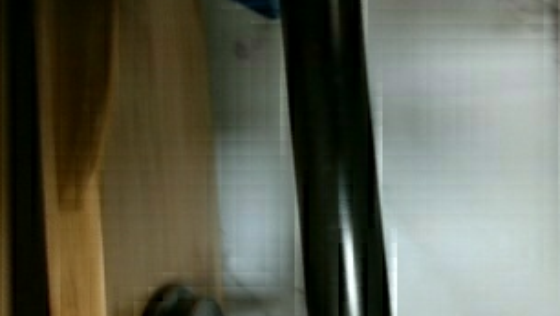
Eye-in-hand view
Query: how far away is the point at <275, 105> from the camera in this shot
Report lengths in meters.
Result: 0.234 meters.
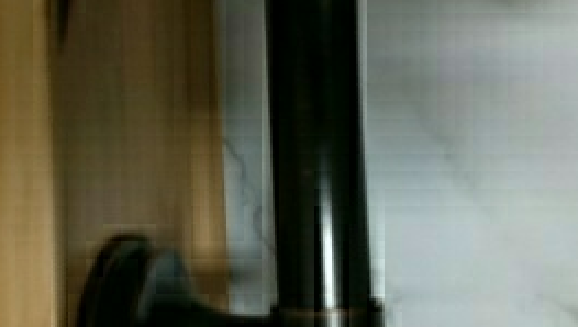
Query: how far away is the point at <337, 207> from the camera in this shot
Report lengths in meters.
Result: 0.146 meters.
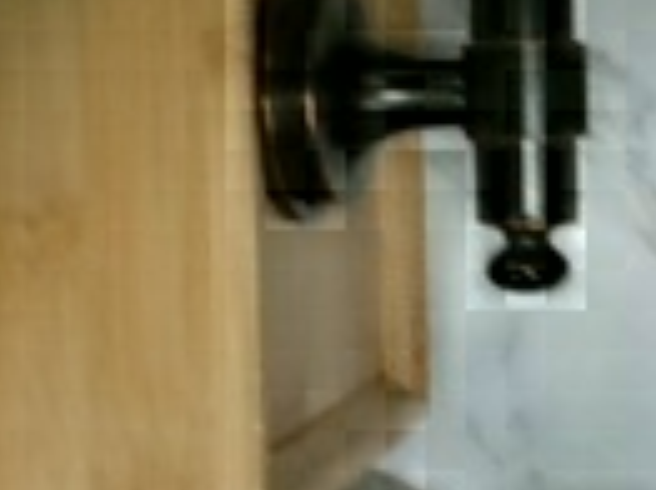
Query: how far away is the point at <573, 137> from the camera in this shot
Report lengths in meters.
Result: 0.297 meters.
